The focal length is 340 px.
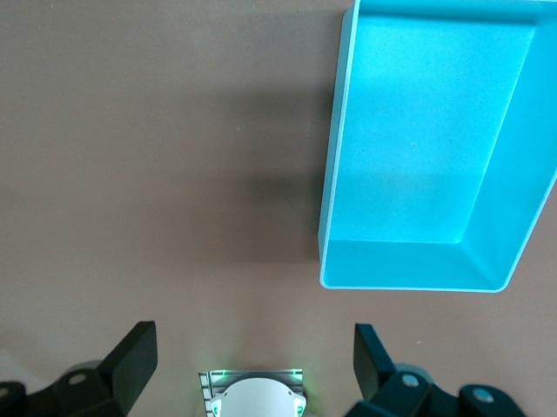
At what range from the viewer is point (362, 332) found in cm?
13.6

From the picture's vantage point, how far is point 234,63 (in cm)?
39.1

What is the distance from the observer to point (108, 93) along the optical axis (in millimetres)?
402

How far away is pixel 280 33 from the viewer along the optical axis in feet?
1.240

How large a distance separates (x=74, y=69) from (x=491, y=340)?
0.777 metres

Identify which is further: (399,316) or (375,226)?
(399,316)

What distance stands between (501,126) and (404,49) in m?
0.167

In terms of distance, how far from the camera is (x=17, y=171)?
44.5cm

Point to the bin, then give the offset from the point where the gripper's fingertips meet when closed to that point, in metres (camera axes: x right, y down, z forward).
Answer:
(335, 174), offset (0.069, -0.098, 0.196)

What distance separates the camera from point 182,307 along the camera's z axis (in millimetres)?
560

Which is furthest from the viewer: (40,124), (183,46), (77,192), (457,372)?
(457,372)

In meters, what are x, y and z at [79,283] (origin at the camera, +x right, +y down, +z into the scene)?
(-0.321, 0.118, 0.533)

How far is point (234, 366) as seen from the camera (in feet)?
2.061

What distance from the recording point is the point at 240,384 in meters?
0.625

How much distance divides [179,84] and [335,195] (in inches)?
9.70

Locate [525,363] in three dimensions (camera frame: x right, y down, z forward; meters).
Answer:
(0.468, 0.295, 0.639)

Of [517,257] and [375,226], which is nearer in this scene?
[517,257]

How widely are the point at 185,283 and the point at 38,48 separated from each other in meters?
0.363
